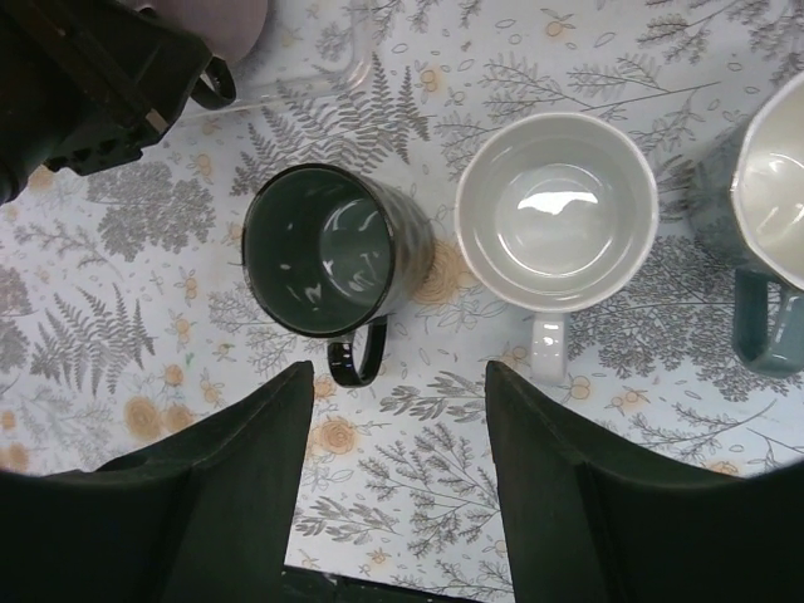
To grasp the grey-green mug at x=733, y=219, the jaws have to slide right.
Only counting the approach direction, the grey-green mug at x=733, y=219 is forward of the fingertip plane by 6 centimetres.
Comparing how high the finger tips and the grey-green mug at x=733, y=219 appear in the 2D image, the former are lower.
